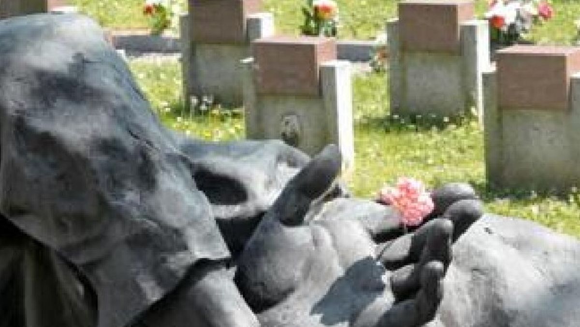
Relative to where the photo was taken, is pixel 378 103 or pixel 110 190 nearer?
pixel 110 190

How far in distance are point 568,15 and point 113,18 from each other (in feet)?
12.2

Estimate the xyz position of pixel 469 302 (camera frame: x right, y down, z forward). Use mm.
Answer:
(350, 270, 3609)

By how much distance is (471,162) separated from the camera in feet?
34.0

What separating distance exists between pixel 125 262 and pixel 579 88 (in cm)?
635

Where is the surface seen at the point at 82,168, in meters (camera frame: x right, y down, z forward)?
(-0.39, 0.01, 3.48)

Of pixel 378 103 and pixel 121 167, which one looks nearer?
pixel 121 167

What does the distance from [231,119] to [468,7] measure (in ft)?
5.60

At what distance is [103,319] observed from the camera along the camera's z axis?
3545 millimetres

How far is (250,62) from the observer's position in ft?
34.9

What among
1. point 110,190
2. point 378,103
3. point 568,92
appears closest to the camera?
point 110,190

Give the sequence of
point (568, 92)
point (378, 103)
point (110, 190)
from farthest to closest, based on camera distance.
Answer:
1. point (378, 103)
2. point (568, 92)
3. point (110, 190)

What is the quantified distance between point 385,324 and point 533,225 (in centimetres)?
51

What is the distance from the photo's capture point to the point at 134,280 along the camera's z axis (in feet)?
11.5

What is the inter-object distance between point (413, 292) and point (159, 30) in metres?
10.8

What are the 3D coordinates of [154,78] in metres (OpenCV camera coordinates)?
(-0.96, -0.60, 13.14)

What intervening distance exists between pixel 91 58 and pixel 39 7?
961 cm

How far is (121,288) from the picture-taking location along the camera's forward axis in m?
3.51

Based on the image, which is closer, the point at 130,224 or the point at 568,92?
the point at 130,224

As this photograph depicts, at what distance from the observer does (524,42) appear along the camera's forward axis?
12953mm

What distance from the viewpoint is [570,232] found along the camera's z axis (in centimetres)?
845

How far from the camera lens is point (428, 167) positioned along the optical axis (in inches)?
400

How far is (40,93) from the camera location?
3.53 m
